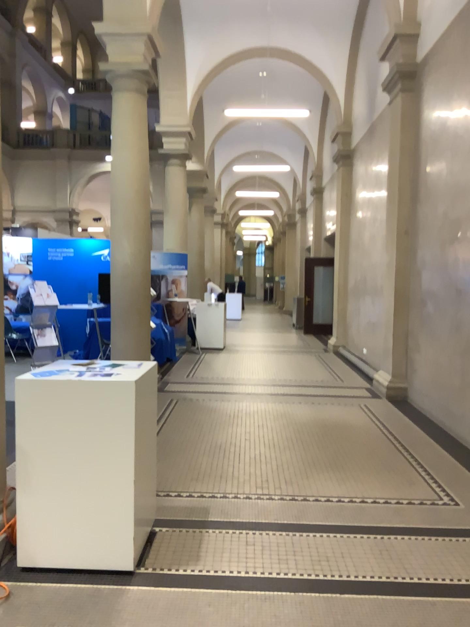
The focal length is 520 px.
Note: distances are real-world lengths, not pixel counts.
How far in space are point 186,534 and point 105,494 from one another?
675 mm

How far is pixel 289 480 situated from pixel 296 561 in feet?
3.67

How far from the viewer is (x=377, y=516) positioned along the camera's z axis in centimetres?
331

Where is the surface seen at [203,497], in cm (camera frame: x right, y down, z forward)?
(-21, 131, 356)

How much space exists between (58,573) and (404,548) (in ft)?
6.12

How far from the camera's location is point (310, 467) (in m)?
4.12

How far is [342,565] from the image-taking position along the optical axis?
274 cm

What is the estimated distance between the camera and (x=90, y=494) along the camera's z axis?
261cm

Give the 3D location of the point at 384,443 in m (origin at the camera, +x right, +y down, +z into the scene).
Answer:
(1.37, 1.24, 4.72)

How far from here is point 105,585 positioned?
2498mm

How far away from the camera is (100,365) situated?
287 cm

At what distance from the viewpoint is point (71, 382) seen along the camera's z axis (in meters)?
2.57

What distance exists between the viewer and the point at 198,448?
14.9 feet

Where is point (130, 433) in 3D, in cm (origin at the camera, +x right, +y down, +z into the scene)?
(-52, 63, 259)

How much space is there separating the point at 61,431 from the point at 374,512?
2.07 m

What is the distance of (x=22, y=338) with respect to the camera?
3094mm
